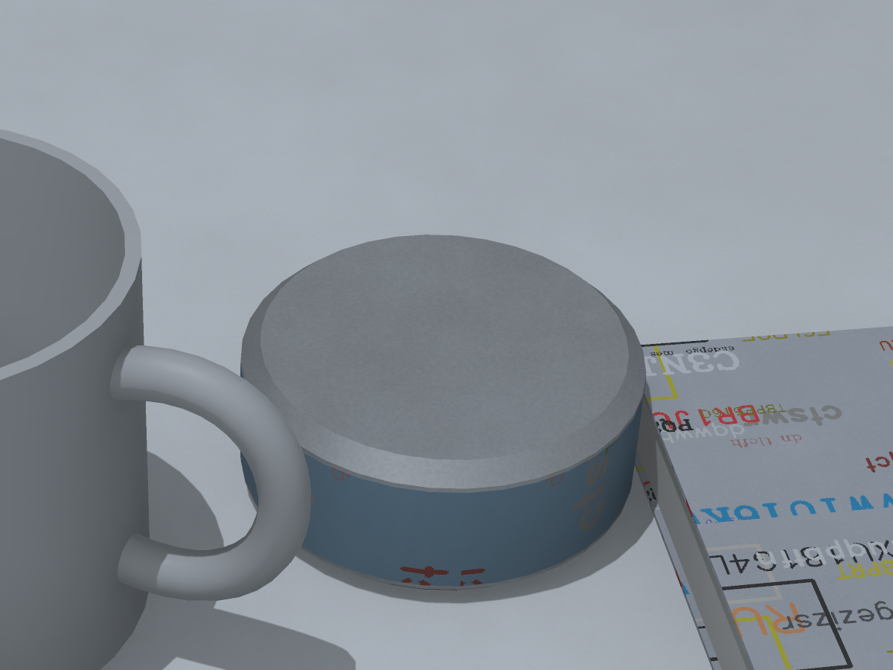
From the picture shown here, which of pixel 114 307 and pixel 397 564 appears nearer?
pixel 114 307

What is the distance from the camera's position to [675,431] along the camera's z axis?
507mm

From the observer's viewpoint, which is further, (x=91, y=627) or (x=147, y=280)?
(x=147, y=280)

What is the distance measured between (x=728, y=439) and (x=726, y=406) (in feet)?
0.036

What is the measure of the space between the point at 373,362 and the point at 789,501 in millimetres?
90

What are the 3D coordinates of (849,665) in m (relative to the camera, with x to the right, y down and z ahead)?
(0.076, 0.062, 0.454)

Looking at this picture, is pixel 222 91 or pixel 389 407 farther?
pixel 222 91

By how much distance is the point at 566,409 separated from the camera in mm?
487

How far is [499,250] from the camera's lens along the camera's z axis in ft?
1.740

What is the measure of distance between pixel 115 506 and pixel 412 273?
99mm

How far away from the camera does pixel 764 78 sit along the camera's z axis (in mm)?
663

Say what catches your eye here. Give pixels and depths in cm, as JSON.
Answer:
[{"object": "can", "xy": [450, 408], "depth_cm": 48.6}]

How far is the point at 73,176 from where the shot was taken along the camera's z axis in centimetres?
46.5

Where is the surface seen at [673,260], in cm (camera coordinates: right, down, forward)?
(5.6, -1.8, 59.1)

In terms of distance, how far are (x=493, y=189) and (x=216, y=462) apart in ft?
0.417

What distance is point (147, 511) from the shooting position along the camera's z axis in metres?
0.478

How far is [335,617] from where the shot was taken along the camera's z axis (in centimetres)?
48.6

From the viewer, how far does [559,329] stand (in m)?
0.508
